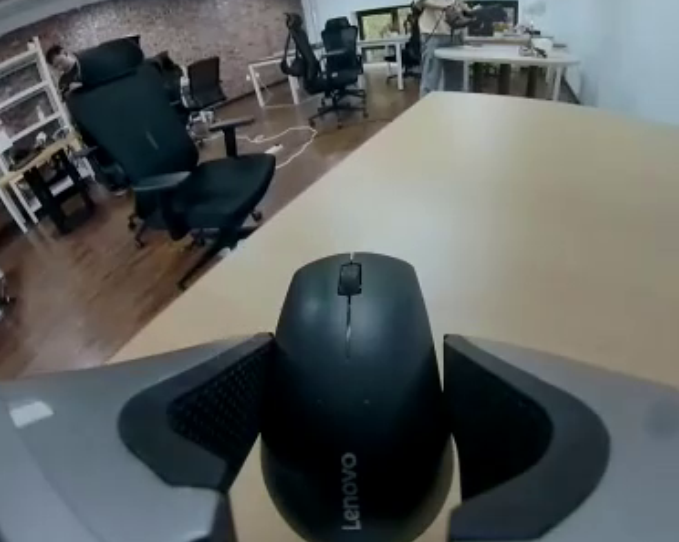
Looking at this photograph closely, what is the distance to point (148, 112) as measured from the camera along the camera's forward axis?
3.189 ft

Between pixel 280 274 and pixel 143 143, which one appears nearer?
pixel 280 274

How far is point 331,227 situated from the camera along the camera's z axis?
1.015 ft

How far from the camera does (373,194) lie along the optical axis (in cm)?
34.2

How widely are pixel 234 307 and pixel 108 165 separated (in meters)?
1.90

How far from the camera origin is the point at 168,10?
9.533ft

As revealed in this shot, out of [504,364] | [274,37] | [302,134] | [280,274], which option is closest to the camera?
[504,364]

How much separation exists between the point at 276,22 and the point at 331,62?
3630 mm

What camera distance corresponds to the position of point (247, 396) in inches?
4.15

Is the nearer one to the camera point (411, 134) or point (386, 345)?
point (386, 345)

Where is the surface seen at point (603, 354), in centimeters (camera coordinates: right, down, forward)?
(18.3, 7.1, 15.0)

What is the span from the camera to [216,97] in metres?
2.90

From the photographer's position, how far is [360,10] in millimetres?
4086

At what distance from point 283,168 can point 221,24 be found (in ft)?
14.11

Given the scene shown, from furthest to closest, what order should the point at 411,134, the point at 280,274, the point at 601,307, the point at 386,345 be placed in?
1. the point at 411,134
2. the point at 280,274
3. the point at 601,307
4. the point at 386,345

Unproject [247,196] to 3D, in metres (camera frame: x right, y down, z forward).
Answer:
(-0.365, -0.281, 1.028)

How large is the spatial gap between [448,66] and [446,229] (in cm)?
231.5

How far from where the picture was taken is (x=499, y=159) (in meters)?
0.35

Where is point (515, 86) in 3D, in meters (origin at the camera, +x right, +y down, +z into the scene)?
(2.528, -2.528, 2.877)

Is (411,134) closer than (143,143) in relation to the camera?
Yes

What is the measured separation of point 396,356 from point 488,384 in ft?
0.11

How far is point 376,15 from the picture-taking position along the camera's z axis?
412.0 cm

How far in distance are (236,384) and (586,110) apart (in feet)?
2.69
